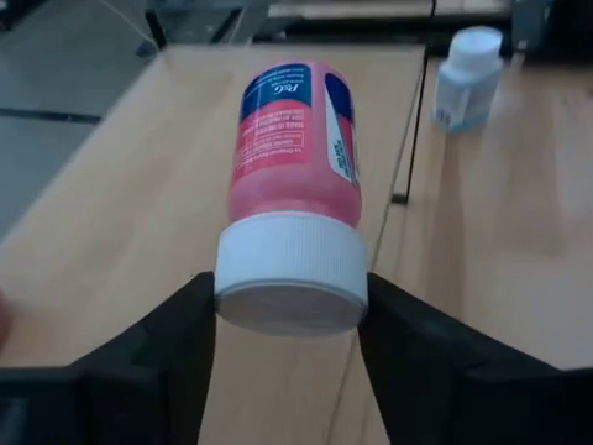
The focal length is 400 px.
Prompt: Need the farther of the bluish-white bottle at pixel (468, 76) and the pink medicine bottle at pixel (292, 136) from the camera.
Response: The bluish-white bottle sits farther back.

